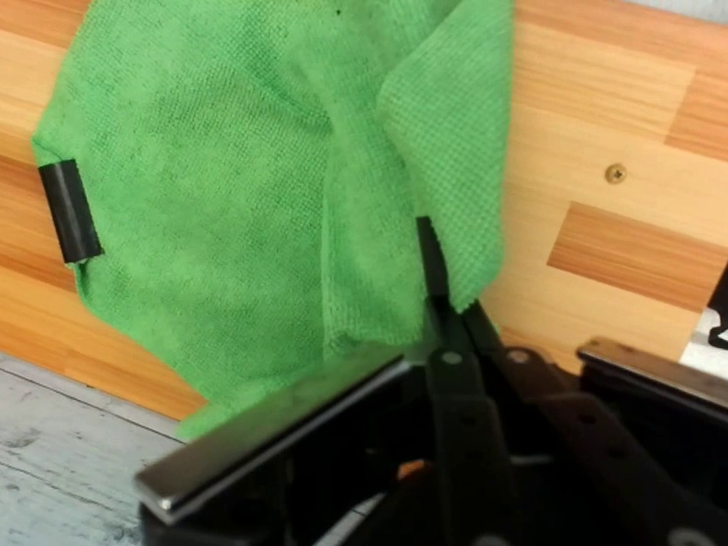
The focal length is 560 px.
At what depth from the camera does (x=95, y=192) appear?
27.1 centimetres

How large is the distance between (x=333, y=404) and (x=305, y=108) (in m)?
0.166

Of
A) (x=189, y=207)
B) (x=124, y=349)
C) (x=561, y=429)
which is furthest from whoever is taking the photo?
(x=124, y=349)

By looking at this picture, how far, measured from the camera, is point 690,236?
0.224 metres

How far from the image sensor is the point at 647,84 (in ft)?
0.708

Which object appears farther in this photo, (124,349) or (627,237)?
(124,349)

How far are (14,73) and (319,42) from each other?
0.524 ft

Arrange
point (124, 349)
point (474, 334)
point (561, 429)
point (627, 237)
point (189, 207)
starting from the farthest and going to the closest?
point (124, 349) → point (189, 207) → point (627, 237) → point (474, 334) → point (561, 429)

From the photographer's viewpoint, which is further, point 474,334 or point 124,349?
point 124,349

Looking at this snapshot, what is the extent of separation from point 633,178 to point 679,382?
0.138 meters

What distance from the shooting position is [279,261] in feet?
0.853

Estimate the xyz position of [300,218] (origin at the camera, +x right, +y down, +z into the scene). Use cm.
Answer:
(-2.9, -2.5, 25.2)

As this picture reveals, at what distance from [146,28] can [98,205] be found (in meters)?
0.087

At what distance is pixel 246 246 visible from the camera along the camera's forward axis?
0.262 metres

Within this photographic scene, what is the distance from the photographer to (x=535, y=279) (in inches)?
9.47

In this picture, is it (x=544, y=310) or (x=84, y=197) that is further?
(x=84, y=197)

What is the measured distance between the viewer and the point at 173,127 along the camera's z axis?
9.90 inches

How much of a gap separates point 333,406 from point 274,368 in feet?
0.572

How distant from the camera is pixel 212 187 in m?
0.257

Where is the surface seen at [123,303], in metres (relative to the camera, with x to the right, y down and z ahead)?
(-0.123, 0.016, 0.284)

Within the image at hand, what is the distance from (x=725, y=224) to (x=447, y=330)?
5.91 inches

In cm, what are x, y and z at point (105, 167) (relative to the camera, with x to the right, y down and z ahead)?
(-12.3, -5.0, 26.5)

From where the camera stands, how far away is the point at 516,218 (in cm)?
23.7
